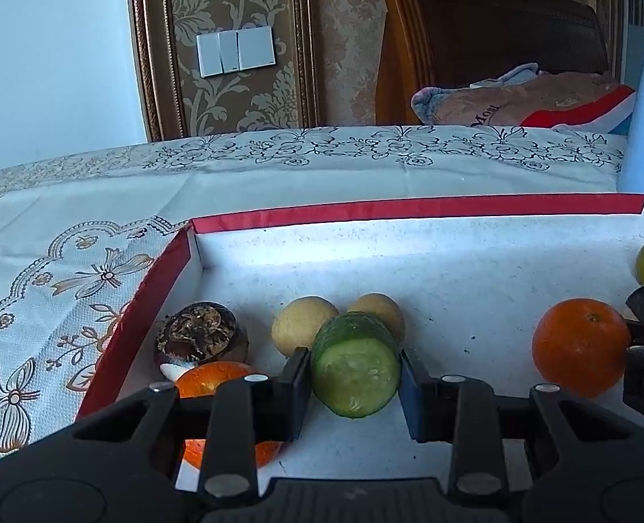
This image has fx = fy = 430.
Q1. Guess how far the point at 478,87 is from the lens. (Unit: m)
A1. About 1.164m

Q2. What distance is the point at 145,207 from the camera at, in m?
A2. About 0.367m

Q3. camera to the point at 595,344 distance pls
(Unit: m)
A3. About 0.140m

